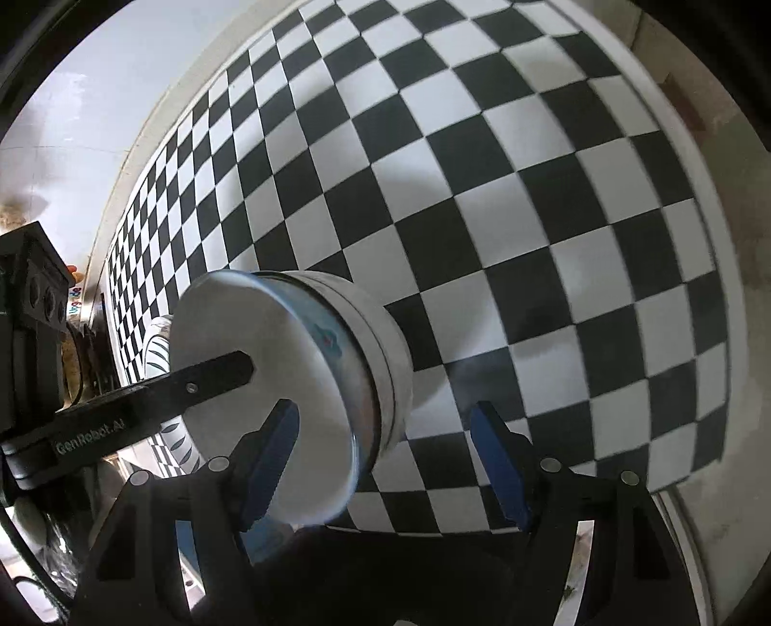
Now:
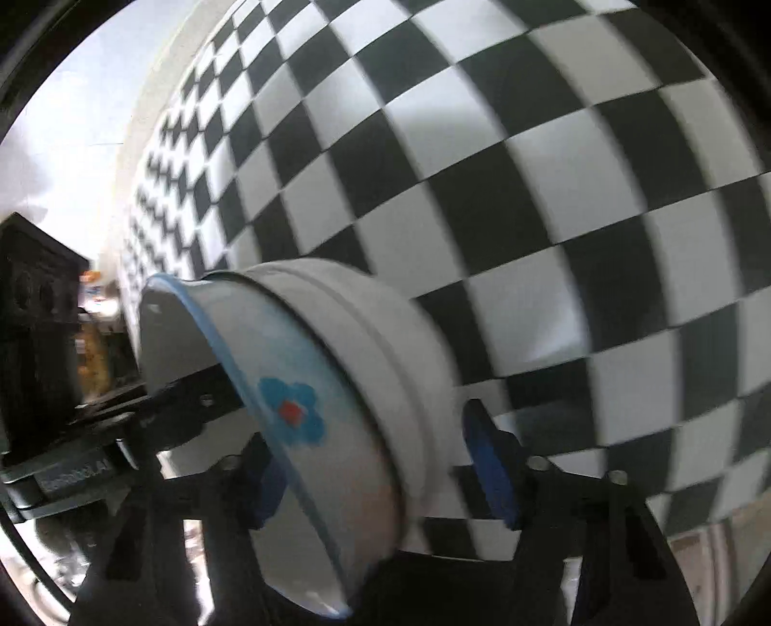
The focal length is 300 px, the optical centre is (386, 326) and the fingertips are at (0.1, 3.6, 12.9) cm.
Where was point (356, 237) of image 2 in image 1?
[345, 260]
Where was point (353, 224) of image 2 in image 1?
[341, 251]
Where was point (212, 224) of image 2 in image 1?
[218, 240]
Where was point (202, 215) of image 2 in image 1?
[209, 230]
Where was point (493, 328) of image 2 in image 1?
[439, 327]
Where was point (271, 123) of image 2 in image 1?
[280, 162]
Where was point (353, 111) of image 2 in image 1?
[348, 164]
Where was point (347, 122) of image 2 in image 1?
[343, 172]
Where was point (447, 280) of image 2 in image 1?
[409, 292]
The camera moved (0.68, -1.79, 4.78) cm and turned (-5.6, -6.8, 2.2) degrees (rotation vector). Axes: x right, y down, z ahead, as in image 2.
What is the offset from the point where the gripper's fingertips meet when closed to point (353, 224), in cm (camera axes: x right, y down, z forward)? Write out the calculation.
Same point in image 1: (341, 251)
Lens distortion: small
Without the rotation = (341, 251) rotated by (5.6, 6.8, -2.2) degrees = (373, 221)
Disparity in x = 373 - 353 = 20 px
Pixels from centre = 373 - 386 = -13 px
Depth = (focal length * move right - pixels from centre * move ahead) / disparity = (300 * 0.68 - (-13) * 4.78) / 20 = (204 - (-62.14)) / 20 = 266.14 / 20 = 13.3 cm
Right of the camera ~ -1.5 cm
Down from the camera ~ -4.8 cm
From the fingertips = (right, down, depth) - fingertips = (-1.5, -4.8, 13.3) - (0.1, 3.6, 12.9) = (-1.6, -8.4, 0.4) cm
If I closed now, would that point be between the fingertips? no
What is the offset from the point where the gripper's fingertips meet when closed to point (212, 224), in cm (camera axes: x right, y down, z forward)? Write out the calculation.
Same point in image 1: (218, 240)
Lens distortion: significant, but it mostly cancels in the depth
Without the rotation = (218, 240) rotated by (5.6, 6.8, -2.2) degrees = (254, 219)
Disparity in x = 254 - 212 = 42 px
Pixels from centre = 254 - 386 = -132 px
Depth = (focal length * move right - pixels from centre * move ahead) / disparity = (300 * 0.68 - (-132) * 4.78) / 42 = (204 - (-630.96)) / 42 = 834.96 / 42 = 19.9 cm
Right of the camera ~ -13.8 cm
Down from the camera ~ -8.1 cm
From the fingertips = (right, down, depth) - fingertips = (-13.8, -8.1, 19.9) - (0.1, 3.6, 12.9) = (-13.9, -11.7, 7.0) cm
If I closed now, would that point be between the fingertips? no
